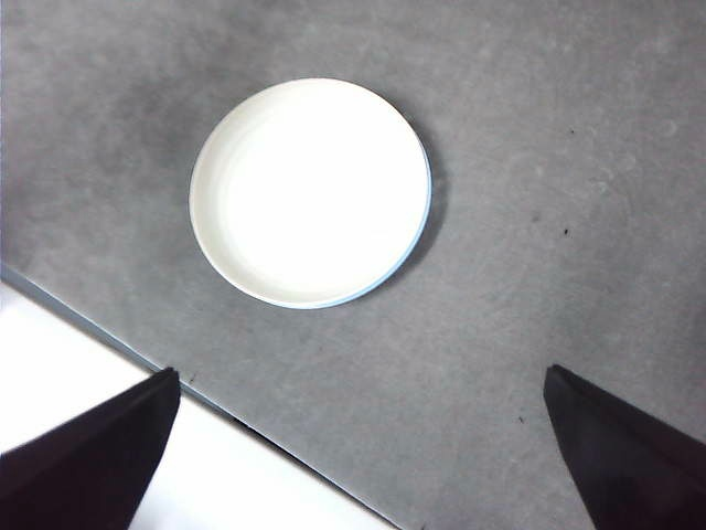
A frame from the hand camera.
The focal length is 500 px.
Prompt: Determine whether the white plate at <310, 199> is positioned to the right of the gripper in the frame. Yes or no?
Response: no

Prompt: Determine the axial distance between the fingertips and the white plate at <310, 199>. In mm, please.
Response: about 329 mm

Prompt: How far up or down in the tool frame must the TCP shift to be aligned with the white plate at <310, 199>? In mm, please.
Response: 35 mm down

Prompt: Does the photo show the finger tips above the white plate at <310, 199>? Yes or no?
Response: no

